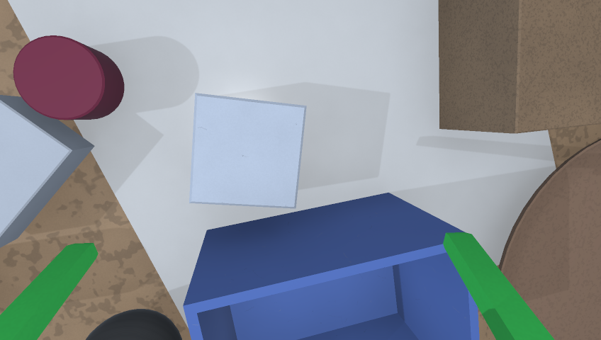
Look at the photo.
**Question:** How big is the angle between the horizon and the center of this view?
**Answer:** about 76 deg

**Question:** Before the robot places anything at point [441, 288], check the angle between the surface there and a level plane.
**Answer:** about 90 deg

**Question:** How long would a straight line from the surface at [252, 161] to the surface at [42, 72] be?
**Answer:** about 4.2 inches

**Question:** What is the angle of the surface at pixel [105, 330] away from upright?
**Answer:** about 12 deg

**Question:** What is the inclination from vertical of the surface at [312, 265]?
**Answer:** about 0 deg

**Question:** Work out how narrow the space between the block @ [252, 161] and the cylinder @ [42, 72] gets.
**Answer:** about 1.8 inches

